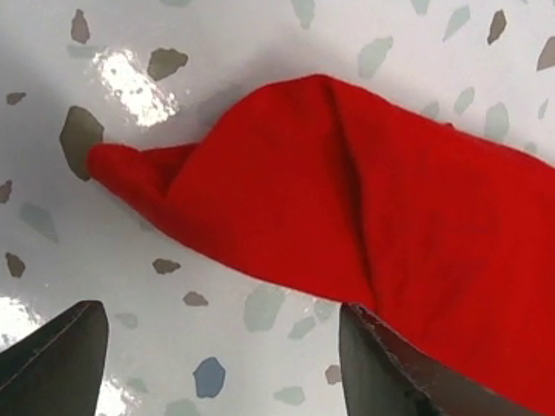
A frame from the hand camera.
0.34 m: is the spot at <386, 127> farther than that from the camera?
No
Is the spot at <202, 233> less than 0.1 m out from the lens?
No
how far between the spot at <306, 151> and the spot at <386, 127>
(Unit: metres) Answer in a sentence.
The 3D distance between the spot at <306, 151> and the spot at <386, 127> comes to 0.028 m.
